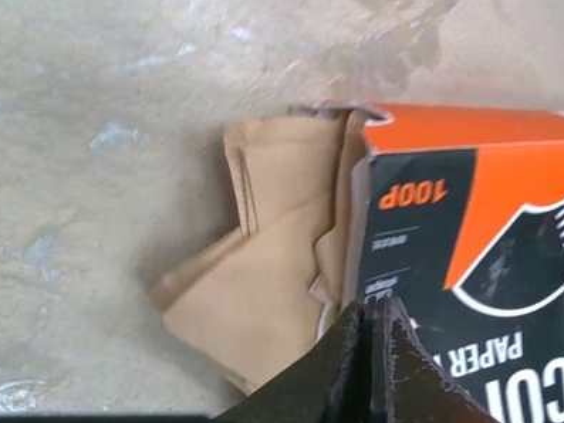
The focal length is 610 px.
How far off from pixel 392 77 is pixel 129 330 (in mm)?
129

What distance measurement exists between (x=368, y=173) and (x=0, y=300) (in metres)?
0.106

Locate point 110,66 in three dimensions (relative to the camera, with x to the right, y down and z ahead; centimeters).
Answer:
(-4.7, -4.1, 18.6)

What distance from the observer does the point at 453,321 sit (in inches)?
8.52

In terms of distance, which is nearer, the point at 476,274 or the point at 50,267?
the point at 50,267

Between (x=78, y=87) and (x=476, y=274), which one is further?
(x=476, y=274)

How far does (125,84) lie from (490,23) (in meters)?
0.155

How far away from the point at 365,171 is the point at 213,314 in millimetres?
65

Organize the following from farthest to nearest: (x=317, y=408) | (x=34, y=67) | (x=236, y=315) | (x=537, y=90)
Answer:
1. (x=537, y=90)
2. (x=236, y=315)
3. (x=34, y=67)
4. (x=317, y=408)

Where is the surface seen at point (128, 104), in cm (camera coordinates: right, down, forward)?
(-4.3, -3.1, 19.0)

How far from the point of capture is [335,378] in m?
0.092

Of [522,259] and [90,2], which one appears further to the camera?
[522,259]

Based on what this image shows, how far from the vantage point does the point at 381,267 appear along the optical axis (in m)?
0.193

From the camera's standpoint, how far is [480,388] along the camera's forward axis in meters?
0.224

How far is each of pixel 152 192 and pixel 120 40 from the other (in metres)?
0.045

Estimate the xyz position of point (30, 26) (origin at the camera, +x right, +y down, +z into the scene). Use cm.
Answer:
(-6.4, -4.9, 17.6)

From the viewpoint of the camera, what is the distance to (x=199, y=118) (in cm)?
20.0

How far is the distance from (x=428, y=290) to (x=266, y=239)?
58 mm

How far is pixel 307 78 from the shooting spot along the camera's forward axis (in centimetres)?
21.6

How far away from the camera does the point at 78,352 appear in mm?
195

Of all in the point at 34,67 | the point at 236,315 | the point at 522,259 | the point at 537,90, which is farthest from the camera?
the point at 537,90

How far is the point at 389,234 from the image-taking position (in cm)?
19.0

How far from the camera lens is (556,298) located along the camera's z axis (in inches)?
9.39
